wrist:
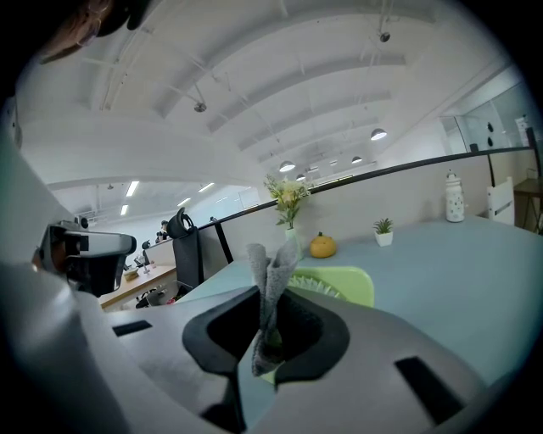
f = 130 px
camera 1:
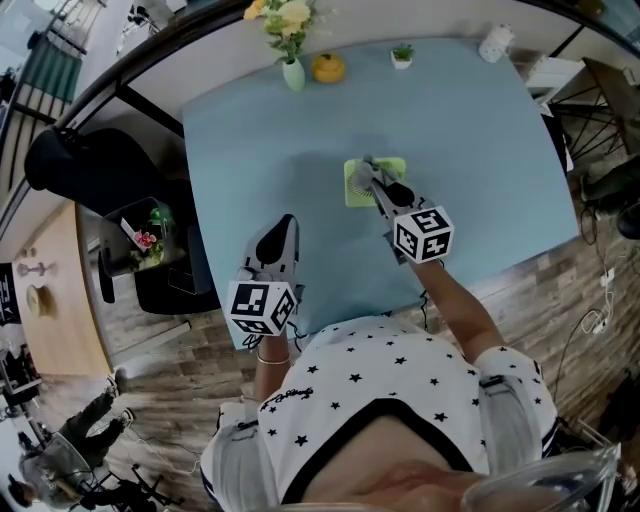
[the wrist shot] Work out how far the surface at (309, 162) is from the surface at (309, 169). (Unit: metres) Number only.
0.31
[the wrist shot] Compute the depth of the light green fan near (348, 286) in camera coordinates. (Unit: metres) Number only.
0.09
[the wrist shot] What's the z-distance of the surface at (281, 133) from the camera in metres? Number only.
3.72
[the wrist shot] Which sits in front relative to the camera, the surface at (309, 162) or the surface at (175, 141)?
surface at (175, 141)
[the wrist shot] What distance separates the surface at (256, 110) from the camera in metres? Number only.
2.67
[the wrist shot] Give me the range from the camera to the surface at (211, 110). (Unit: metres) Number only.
2.22
